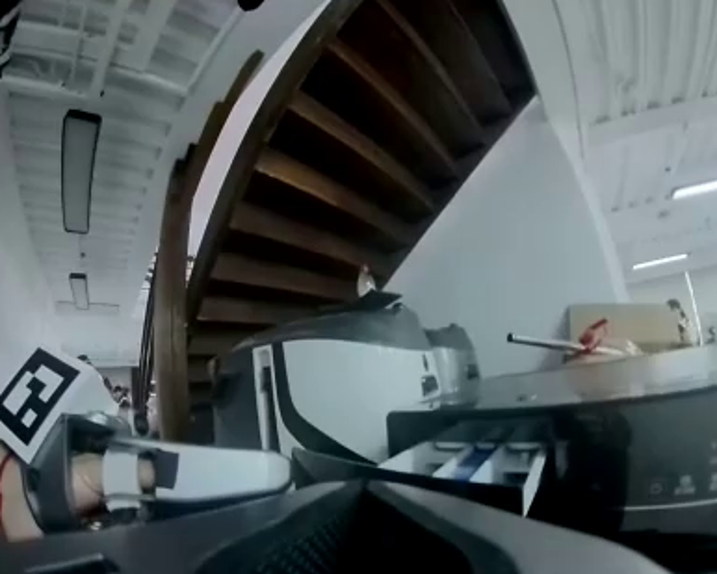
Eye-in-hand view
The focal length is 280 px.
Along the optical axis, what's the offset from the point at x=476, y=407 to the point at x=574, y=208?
1.19 m.
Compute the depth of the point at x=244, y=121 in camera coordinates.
1.29 m.
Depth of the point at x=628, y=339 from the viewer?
1.02 m.
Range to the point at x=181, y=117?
1.48 m.
